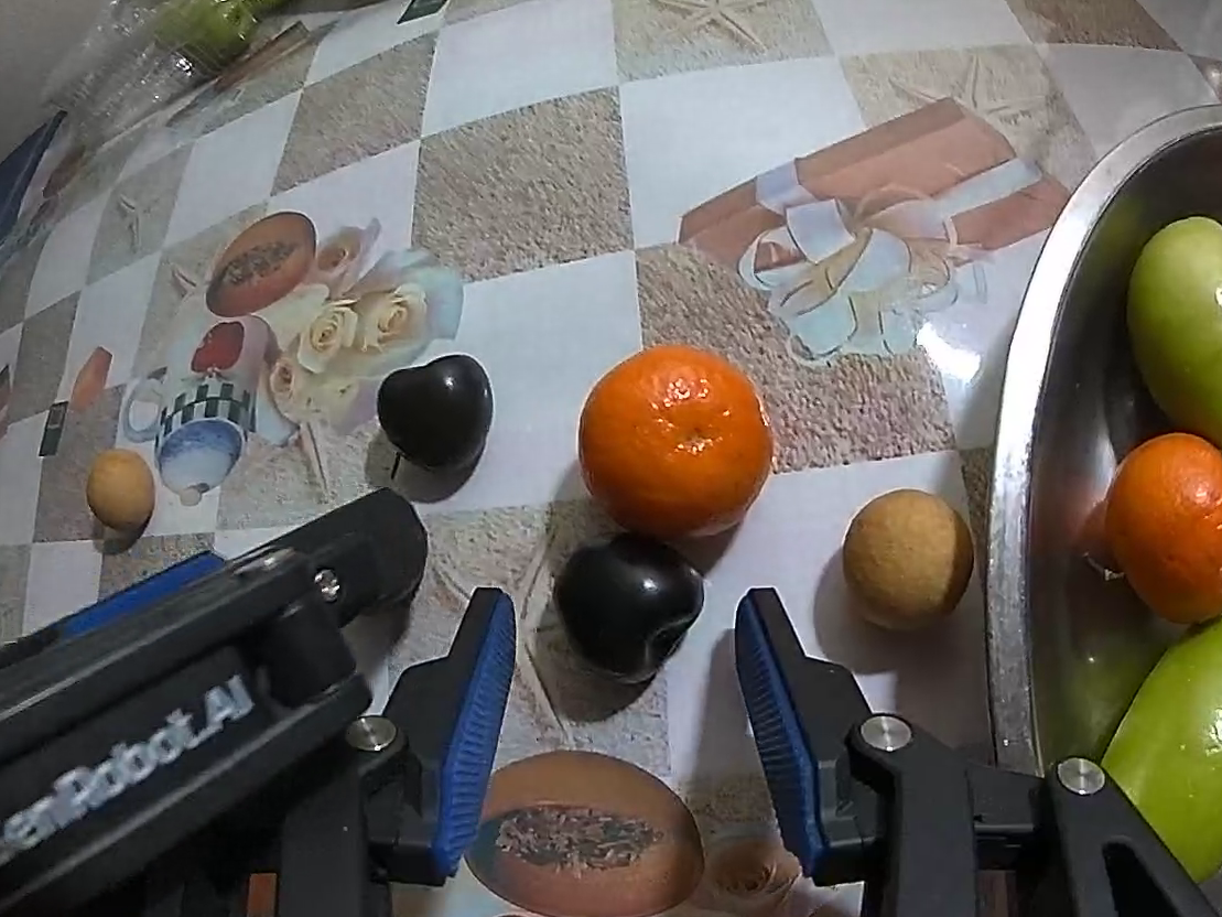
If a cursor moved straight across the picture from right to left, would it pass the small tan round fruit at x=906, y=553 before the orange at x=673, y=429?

yes

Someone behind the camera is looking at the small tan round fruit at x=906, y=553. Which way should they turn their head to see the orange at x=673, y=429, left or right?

left

